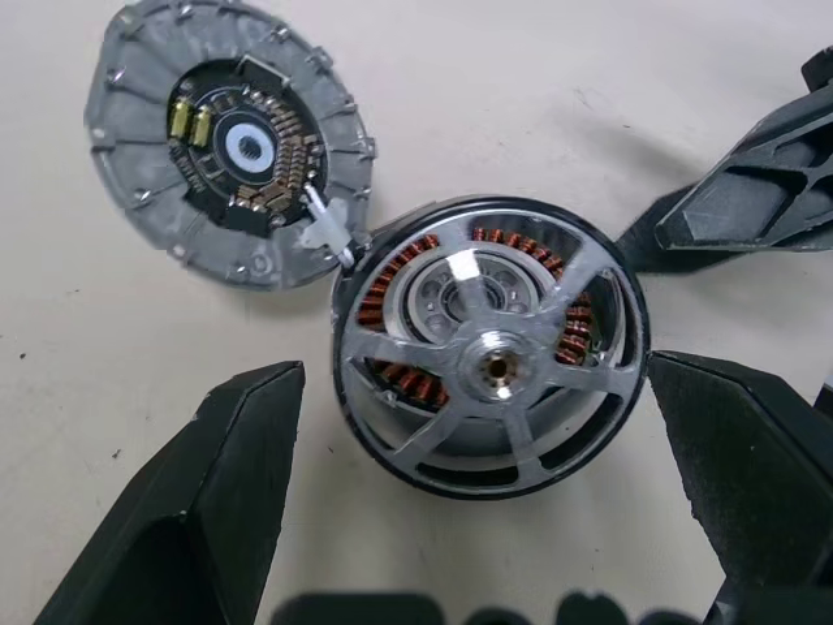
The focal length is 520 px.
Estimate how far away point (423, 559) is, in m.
0.13
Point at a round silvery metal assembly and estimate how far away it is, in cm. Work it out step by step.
Location: (490, 318)
Edge pixels: (333, 348), (648, 348)
Apparent span = 648 - 333 = 315 px
Real span ≈ 7.3 cm
Distance = focal length * real span / apparent span = 520 * 7.3 / 315 = 12.1 cm
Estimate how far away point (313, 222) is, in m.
0.14
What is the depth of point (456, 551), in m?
0.14
